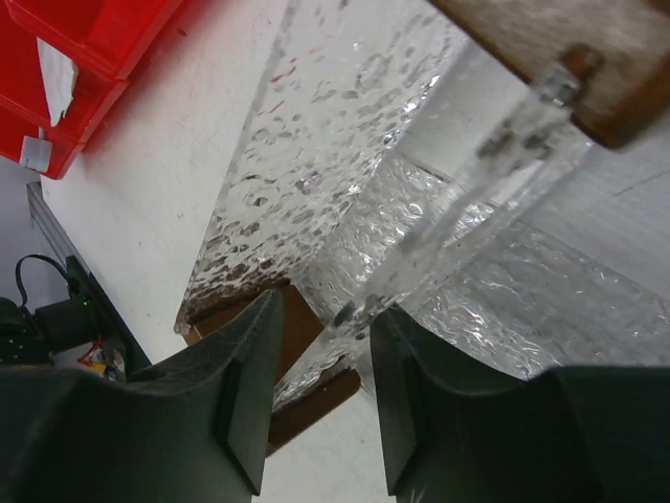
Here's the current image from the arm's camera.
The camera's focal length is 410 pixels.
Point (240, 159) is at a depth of 12.8 centimetres.
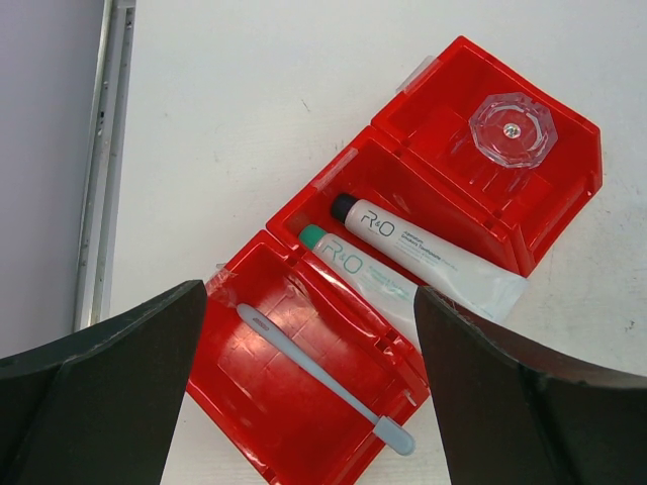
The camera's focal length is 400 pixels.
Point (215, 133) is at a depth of 41.1 centimetres.
